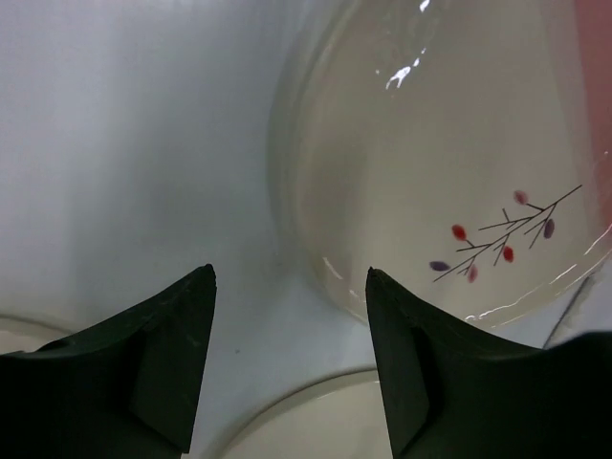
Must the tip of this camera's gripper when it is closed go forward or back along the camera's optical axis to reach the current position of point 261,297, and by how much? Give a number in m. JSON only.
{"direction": "forward", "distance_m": 0.036}

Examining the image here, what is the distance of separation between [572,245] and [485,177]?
0.288 feet

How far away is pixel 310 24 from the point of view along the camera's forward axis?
0.447 ft

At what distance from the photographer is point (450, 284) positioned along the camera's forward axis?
0.213m

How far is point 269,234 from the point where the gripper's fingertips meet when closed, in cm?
2.9

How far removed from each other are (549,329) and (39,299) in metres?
0.300

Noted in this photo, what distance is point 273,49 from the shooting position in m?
0.137

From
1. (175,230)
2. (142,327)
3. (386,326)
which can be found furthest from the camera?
(175,230)

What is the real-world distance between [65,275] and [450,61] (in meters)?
0.184

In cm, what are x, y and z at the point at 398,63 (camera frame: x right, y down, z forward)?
(3.6, -6.7, 15.0)

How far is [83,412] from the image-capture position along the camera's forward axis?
6.1 cm

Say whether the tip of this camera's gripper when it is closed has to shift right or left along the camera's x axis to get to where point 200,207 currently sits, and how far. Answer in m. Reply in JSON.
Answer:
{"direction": "left", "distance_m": 0.039}

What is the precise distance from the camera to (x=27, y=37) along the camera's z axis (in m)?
0.118

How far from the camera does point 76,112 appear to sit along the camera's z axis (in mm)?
130

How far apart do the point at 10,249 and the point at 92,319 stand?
0.145 feet

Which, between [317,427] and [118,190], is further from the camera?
[317,427]

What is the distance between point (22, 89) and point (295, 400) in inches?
7.79

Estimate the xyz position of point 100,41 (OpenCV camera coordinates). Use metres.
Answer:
(-0.069, -0.062, 0.123)

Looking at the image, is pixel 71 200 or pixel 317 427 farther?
pixel 317 427

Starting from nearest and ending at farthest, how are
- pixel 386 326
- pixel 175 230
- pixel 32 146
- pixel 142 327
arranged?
pixel 142 327, pixel 386 326, pixel 32 146, pixel 175 230

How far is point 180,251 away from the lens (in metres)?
0.163

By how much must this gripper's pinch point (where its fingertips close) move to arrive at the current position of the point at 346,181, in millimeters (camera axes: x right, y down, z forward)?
(23, -40, 19)

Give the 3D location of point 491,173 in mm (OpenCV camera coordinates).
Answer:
(91, -28, 186)

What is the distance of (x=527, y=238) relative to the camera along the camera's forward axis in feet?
0.695

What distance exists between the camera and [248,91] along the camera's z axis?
14.1 cm

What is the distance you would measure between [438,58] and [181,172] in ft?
0.377

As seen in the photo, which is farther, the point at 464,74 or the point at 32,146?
the point at 464,74
